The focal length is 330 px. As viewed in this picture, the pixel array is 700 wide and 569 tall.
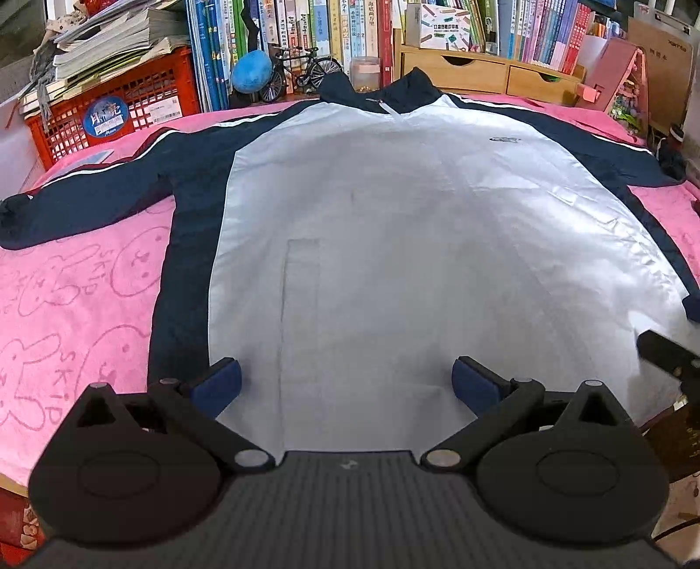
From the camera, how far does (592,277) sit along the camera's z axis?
178 millimetres

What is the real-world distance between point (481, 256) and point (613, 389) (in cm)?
11.5

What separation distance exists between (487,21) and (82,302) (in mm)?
821

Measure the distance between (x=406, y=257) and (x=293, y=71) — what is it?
49.5 centimetres

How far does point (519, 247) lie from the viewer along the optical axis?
0.650 feet

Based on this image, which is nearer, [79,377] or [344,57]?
[79,377]

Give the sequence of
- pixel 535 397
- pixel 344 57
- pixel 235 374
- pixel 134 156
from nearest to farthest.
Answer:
pixel 535 397 → pixel 235 374 → pixel 134 156 → pixel 344 57

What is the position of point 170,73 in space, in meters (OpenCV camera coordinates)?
(-0.297, -0.351, 0.399)

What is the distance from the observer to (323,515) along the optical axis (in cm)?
4.4

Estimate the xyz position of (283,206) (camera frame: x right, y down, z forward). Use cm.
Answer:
(-4.7, -5.5, 22.6)

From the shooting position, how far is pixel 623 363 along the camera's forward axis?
0.432 ft

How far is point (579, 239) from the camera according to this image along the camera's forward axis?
0.679 ft

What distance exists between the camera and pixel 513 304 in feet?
0.539

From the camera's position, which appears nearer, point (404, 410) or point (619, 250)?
point (404, 410)

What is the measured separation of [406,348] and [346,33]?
1.933 ft

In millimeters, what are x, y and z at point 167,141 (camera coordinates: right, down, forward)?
(-229, -180, 337)

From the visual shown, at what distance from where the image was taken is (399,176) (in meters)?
0.256

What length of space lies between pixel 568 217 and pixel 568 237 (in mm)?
32

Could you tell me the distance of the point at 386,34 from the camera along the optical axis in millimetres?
458

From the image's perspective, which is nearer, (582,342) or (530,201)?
(582,342)

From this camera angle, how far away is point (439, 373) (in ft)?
0.455

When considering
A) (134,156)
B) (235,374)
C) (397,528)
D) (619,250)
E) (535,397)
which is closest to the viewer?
(397,528)

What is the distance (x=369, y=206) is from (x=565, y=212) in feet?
0.560
